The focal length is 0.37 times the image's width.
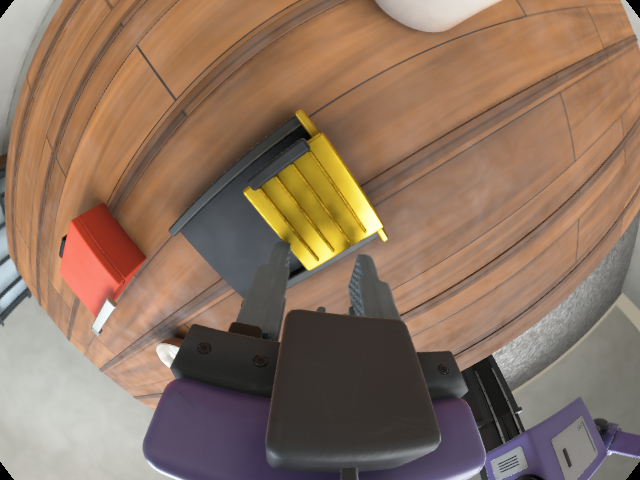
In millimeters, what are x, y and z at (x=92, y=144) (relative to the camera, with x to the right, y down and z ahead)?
(-257, -108, 159)

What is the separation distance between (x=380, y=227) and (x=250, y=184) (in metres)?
0.082

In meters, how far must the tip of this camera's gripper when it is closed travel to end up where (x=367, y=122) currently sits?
0.113

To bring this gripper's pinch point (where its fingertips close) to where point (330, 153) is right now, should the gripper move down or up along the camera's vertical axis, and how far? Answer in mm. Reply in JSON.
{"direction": "up", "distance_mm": 65}

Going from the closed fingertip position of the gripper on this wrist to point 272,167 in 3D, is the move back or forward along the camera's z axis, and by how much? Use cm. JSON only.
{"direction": "back", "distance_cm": 3.8}

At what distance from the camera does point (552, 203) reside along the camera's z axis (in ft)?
0.589

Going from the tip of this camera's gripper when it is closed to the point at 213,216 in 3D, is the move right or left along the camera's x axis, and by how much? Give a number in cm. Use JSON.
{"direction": "left", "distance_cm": 9.1}

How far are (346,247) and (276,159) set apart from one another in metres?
0.070

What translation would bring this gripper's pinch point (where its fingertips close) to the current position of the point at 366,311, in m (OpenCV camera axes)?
(0.021, 0.016, -0.052)

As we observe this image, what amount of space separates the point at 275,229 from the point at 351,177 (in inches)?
2.23

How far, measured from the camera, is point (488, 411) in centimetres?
44.2

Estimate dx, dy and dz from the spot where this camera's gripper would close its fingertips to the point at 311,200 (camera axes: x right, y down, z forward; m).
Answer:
(-0.006, -0.041, -0.021)

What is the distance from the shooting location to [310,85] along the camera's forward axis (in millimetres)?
149

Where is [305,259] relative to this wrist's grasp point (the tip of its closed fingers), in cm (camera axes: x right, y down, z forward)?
(-1.0, -0.4, -0.2)

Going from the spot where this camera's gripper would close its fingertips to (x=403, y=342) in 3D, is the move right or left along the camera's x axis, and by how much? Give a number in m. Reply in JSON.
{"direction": "right", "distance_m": 0.019}

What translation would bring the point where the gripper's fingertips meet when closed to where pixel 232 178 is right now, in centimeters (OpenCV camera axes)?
(-6.5, -6.2, 0.2)

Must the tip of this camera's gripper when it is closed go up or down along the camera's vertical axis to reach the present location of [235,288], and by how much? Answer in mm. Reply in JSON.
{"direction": "down", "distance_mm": 31}

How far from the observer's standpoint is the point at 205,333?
0.211ft

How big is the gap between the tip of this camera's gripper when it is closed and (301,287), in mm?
83

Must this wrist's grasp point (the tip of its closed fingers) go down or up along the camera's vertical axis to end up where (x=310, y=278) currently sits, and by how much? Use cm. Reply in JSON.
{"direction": "down", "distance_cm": 2.0}
